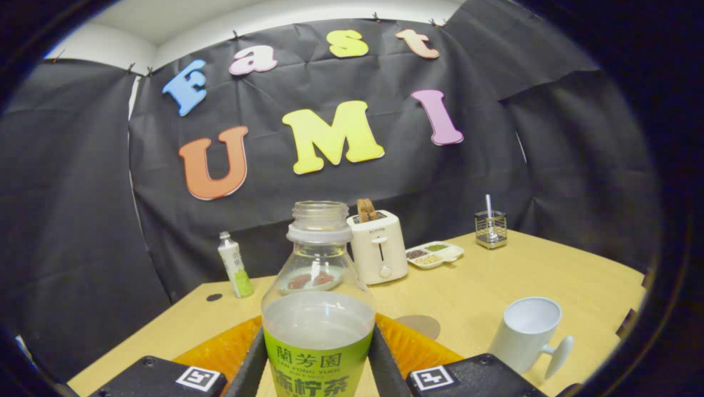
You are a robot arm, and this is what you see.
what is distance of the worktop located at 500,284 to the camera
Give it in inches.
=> 15.0 inches
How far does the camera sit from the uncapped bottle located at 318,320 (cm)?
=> 9.3 centimetres
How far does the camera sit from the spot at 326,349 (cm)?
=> 8.6 centimetres
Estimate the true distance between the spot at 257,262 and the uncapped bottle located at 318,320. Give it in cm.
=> 78.8 centimetres
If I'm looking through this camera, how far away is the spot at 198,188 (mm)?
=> 765 millimetres
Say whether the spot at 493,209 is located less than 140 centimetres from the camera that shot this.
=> yes
